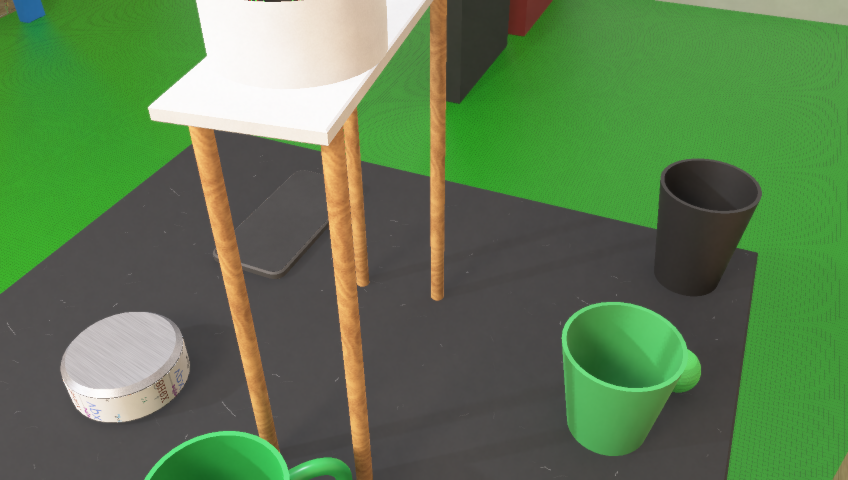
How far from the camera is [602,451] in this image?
51.6cm

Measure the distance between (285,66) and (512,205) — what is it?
0.439 metres

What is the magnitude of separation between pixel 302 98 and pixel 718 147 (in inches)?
90.62

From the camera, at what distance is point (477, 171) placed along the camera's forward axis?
230.7 centimetres

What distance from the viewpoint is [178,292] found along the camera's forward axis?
2.136ft

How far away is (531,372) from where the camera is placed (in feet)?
1.893

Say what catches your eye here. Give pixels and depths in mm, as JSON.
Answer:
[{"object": "phone", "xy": [283, 226], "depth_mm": 709}]

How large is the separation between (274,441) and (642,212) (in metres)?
1.794

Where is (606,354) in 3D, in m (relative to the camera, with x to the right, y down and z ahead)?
(0.129, 0.081, 0.539)

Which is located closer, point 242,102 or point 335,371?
point 242,102

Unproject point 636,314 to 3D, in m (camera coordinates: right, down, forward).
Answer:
(0.144, 0.051, 0.518)

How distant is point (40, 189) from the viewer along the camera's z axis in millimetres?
2251

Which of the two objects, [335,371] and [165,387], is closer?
[165,387]

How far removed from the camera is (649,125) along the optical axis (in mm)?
2515

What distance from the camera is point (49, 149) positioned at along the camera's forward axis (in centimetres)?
242.7

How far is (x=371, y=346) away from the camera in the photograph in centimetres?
60.0

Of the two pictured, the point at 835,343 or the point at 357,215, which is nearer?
the point at 357,215

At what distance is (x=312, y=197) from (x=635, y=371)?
0.358m
